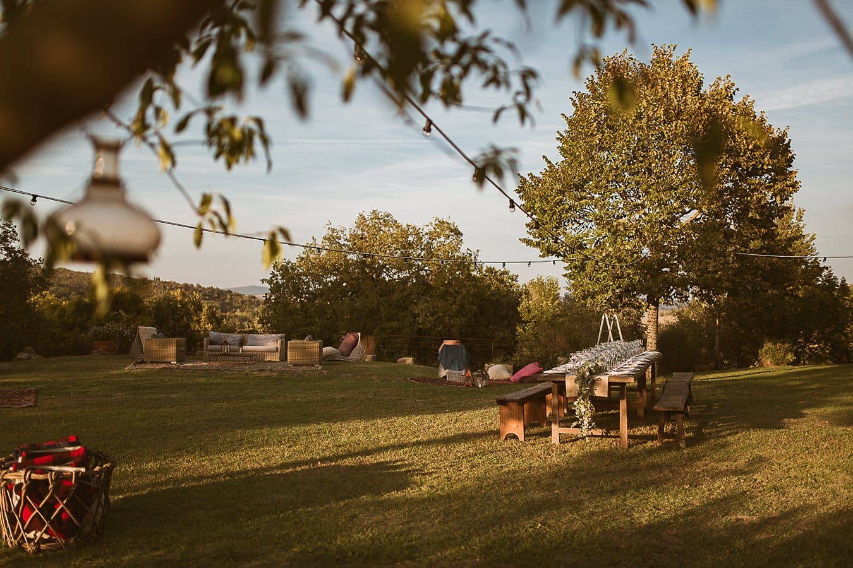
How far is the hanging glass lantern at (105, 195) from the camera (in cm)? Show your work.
Edges: (97, 137), (97, 262)
Actual size ≈ 21.9 cm
Size in pixels = 262 - 137 = 125 px
Focal length ≈ 690 px
Depth = focal length * actual size / size in pixels = 690 * 21.9 / 125 = 120.9 cm
